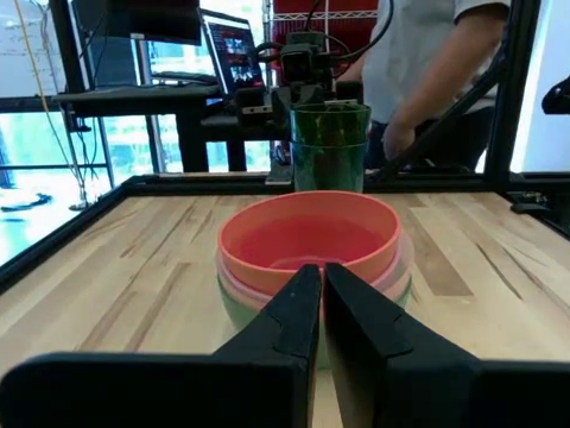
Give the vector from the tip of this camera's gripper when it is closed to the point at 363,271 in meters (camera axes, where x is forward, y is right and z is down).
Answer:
(0.163, 0.046, 0.020)

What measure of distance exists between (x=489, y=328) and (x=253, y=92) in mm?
435

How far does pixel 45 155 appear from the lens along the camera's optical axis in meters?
3.270

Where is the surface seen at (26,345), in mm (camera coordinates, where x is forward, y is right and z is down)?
(361, -247, 125)

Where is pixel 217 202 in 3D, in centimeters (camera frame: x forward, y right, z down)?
(72.7, -12.7, -2.1)

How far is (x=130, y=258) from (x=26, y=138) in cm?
341.4

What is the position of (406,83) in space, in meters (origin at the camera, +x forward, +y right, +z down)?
(0.911, 0.287, -0.307)

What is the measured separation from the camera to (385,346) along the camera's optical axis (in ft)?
0.199

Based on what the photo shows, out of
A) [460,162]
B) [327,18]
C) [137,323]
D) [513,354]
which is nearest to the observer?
[513,354]

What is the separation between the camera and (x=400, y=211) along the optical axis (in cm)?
66.0

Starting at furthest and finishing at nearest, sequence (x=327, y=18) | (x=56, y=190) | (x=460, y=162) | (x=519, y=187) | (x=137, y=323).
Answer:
(x=56, y=190) → (x=327, y=18) → (x=460, y=162) → (x=519, y=187) → (x=137, y=323)

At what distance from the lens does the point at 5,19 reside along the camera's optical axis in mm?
2590

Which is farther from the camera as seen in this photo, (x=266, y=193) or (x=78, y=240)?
(x=266, y=193)

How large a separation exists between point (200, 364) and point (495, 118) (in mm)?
811

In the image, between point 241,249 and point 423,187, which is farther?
point 423,187

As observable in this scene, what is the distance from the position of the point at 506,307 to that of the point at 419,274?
97 millimetres

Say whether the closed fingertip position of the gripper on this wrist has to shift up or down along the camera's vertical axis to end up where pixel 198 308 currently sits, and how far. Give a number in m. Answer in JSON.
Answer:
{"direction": "down", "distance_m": 0.081}

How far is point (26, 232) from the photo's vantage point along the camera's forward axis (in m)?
2.886

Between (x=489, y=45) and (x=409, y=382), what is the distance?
2.843 ft

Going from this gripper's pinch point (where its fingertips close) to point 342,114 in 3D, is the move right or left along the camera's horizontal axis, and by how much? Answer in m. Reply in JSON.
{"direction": "right", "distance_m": 0.049}

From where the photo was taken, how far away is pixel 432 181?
0.763 metres

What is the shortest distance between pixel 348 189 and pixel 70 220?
455 mm

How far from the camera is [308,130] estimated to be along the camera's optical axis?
40.4 cm

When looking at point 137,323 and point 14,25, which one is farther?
point 14,25

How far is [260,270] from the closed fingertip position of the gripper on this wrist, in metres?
0.155

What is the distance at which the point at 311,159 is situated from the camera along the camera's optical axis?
41.3 cm

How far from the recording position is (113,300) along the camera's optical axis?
0.428m
